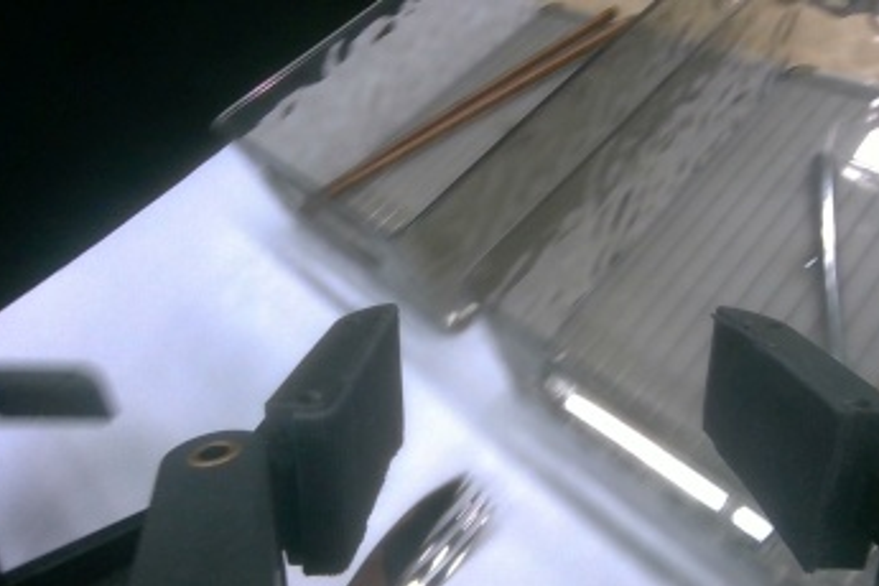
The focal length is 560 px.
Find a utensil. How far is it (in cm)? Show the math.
Location: (419, 554)
Edge pixels: (388, 535), (442, 581)
Size in pixels = √((442 − 388)² + (581 − 535)²) = 71 px
True size ≈ 2.7 cm
Depth = focal length × true size ÷ size in pixels = 560 × 2.7 ÷ 71 = 21.3 cm
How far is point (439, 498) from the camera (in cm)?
22.4
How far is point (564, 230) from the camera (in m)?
0.224
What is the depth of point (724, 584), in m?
0.190
